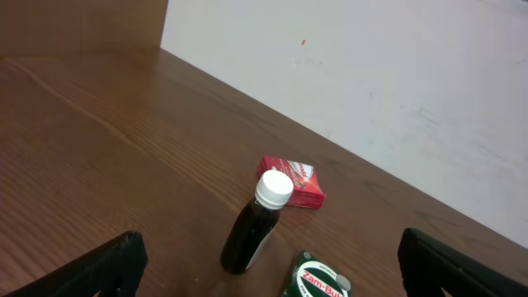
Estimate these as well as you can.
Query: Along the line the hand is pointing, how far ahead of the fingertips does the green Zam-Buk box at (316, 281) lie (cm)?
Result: Approx. 10.8cm.
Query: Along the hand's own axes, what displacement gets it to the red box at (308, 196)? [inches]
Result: In the end effector's own frame, reaching the red box at (308, 196) takes a move of 2.4in right, 6.0in down and 9.4in forward.
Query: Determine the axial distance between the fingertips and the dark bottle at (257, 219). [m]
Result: 0.108m in the pointing direction.
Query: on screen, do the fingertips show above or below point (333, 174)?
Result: In the shot, the fingertips are below point (333, 174).
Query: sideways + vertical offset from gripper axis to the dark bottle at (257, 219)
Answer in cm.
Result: In the end effector's frame, pointing the fingers straight at the dark bottle at (257, 219) calls for a shift of 0.6cm left and 8.3cm down.
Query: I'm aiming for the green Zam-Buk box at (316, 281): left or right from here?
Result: Hmm, right.
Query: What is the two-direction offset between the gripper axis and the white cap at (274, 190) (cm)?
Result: The sideways and vertical offset from the gripper's axis to the white cap at (274, 190) is 0.7cm right and 5.3cm down.
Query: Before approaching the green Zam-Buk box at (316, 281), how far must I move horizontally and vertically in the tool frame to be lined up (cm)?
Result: It's 5.0cm right and 16.1cm down in the gripper's frame.
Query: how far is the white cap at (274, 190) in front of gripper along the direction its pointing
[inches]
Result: About 4.3in, forward only.
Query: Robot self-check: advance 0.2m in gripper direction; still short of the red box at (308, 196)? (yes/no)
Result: yes
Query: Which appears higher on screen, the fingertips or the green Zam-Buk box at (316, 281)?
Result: In the picture, the fingertips appear higher than the green Zam-Buk box at (316, 281).
